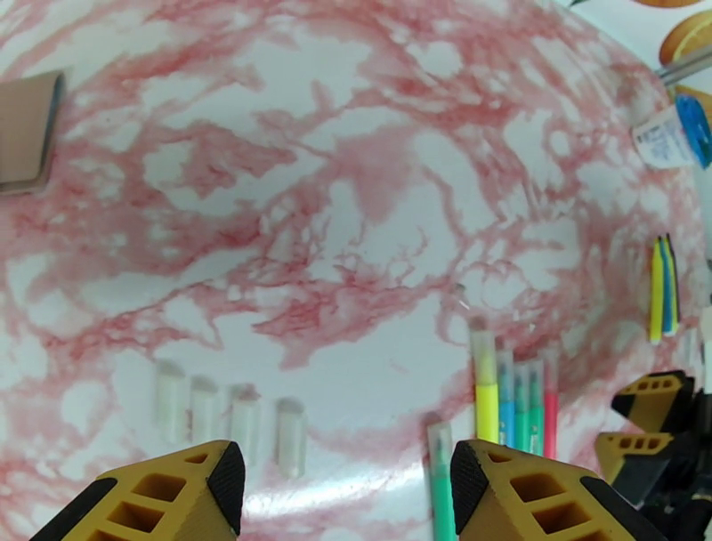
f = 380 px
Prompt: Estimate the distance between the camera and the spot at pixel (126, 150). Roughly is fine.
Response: Around 18 centimetres.

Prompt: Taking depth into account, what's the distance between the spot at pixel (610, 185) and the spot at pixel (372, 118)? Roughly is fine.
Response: Around 27 centimetres.

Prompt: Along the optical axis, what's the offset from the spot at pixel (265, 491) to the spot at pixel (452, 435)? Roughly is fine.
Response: Around 4 centimetres.

